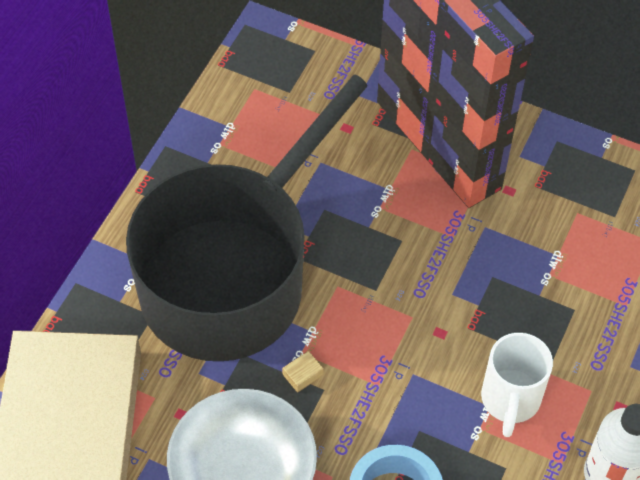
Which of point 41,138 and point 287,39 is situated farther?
point 41,138

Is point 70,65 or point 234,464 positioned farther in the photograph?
point 70,65

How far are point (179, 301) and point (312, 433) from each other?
0.229 metres

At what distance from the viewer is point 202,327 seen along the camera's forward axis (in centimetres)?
158.1

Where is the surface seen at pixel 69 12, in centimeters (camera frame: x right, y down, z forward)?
(-35.2, -32.0, 201.6)

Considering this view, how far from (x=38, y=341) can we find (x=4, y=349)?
661mm

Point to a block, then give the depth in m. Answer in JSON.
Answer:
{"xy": [303, 371], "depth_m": 1.627}

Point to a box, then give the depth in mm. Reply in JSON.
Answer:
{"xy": [455, 86], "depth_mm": 1636}

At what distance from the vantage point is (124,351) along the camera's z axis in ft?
5.280

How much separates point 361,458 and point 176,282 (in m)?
0.328

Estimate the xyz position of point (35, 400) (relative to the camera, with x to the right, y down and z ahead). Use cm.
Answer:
(-31.3, 17.6, 157.6)

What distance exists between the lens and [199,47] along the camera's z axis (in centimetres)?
270.6

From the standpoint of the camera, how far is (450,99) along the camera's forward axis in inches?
65.49

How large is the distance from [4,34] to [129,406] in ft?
1.874

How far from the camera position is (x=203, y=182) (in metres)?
1.682

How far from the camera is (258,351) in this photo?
1659 mm

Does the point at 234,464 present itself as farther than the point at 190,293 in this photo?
No

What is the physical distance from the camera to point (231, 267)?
1716 mm

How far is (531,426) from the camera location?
1614 millimetres
